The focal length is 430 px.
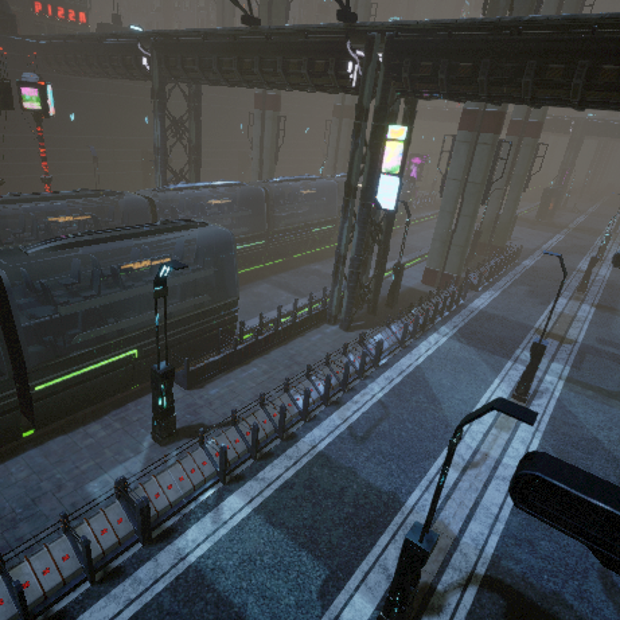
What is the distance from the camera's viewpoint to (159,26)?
245 ft

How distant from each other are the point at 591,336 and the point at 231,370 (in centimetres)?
1904

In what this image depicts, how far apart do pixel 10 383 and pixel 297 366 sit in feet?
31.7

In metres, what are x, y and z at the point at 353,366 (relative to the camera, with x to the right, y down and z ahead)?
(1.63, 2.20, 16.82)

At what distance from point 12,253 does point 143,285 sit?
8.37 metres

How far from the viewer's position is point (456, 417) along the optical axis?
1536 cm

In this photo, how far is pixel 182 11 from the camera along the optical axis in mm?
72727

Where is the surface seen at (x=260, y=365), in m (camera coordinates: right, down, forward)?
(-2.01, 2.18, 16.93)

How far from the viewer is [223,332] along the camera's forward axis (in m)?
17.3

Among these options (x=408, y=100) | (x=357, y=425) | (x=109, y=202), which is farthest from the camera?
(x=109, y=202)

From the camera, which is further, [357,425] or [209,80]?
[209,80]

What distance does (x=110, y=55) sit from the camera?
24.9 meters

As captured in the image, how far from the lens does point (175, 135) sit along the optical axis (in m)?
26.0

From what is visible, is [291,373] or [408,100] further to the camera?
[408,100]

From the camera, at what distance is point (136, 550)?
9306 mm

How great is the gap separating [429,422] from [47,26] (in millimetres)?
47539

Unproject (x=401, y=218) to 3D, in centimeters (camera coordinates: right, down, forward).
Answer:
(926, -938, 4479)

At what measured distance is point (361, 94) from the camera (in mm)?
17004

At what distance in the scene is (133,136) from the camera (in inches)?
1459

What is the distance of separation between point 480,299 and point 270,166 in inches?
709

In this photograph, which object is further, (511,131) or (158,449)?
(511,131)

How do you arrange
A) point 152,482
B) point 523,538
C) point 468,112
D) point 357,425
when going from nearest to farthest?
point 152,482, point 523,538, point 357,425, point 468,112

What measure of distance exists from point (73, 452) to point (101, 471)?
1.18 meters
